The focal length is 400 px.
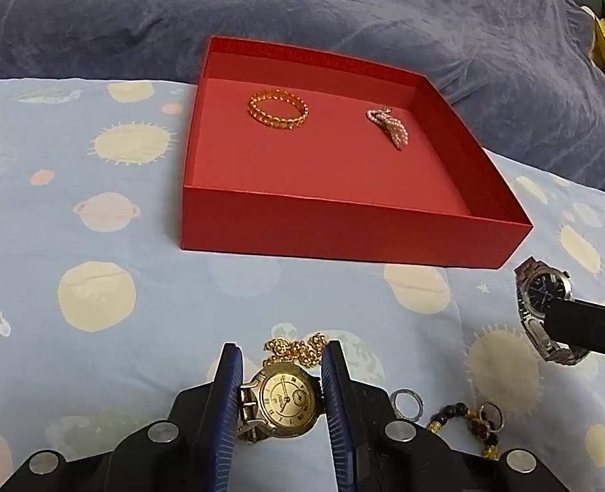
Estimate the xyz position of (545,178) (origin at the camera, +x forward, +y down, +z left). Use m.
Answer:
(0.451, -0.090, -0.321)

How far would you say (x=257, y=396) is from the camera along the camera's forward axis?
10.7cm

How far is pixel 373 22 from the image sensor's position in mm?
737

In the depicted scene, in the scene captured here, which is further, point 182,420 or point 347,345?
point 347,345

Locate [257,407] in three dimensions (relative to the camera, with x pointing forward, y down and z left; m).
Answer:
(0.106, 0.045, 0.013)

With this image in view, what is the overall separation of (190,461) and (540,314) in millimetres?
156

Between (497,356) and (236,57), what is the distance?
1.159 feet

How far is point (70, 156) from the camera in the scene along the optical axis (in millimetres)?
259

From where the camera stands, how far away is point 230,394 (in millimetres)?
96

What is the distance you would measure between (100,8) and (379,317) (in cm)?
77.7

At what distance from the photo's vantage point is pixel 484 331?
247 mm

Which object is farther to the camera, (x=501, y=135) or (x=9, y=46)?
(x=501, y=135)

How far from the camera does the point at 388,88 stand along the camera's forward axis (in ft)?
1.369

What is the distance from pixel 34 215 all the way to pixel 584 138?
1.214m

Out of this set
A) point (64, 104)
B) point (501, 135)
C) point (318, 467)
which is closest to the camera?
point (318, 467)

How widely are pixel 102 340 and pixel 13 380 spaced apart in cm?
5.3

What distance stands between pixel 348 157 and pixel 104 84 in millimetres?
245

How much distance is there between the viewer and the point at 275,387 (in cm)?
10.9

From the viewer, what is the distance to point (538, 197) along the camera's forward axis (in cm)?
40.5

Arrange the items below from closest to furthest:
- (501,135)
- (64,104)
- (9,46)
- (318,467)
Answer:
1. (318,467)
2. (64,104)
3. (9,46)
4. (501,135)

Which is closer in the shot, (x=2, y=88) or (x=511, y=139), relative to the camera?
(x=2, y=88)

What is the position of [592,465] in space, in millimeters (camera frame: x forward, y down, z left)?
(190, 148, -203)

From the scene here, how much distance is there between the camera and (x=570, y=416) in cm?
21.5
